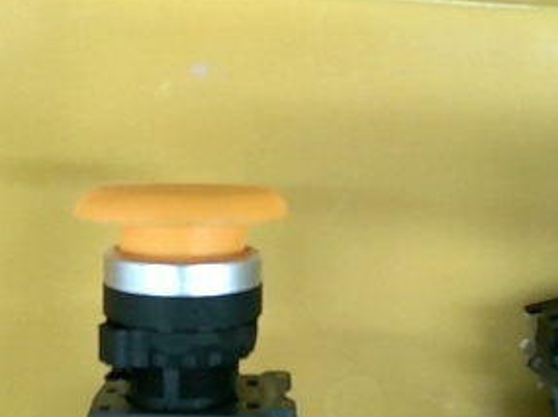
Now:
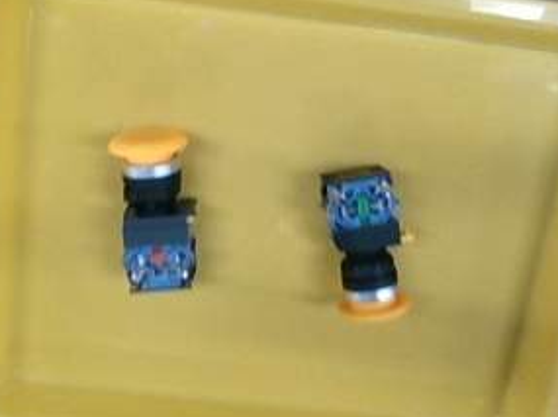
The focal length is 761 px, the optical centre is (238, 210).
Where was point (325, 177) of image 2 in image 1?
[547, 315]
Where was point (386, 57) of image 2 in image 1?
out of view
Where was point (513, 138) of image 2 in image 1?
out of view
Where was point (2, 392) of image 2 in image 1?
out of view
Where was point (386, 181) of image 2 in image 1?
out of view
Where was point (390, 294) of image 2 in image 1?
out of view
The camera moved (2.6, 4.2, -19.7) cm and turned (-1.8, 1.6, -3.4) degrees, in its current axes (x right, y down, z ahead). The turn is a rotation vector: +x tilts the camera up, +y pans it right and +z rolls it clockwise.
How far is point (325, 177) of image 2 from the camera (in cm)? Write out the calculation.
Match in image 1: (547, 315)
Lens distortion: small
With the camera's turn undone = (547, 315) rotated by (1.8, -1.6, 3.4) degrees = (515, 307)
Parallax in x = 515 - 325 = 190 px
Pixels from centre = 515 - 238 = 277 px
Depth = (focal length · move right - pixels from centre · move ahead) / parallax = (761 · 2.6 - 277 · (-19.7)) / 190 = (1978.6 - (-5456.9)) / 190 = 7435.5 / 190 = 39.1 cm
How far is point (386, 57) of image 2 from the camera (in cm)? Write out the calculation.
Match in image 1: out of view, so can't triangulate
Depth ≈ 38.8 cm
